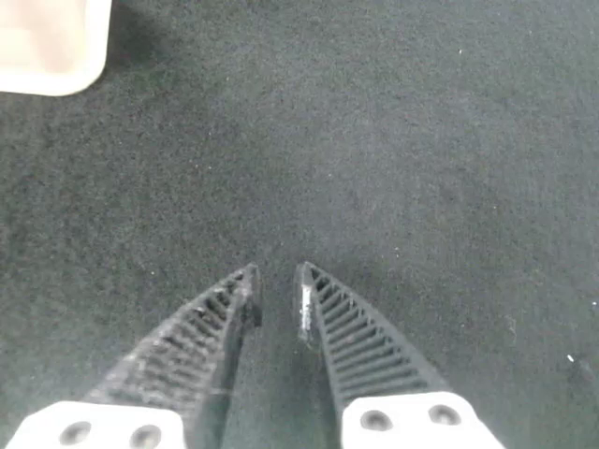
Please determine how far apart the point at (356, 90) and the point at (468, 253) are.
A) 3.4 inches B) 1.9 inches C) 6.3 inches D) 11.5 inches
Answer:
A
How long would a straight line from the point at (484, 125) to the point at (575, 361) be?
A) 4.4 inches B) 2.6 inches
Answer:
A
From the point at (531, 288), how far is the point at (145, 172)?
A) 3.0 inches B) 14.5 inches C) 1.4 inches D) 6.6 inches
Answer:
D
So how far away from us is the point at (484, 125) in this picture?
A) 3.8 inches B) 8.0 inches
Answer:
B
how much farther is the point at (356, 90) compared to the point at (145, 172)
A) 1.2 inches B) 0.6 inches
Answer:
A
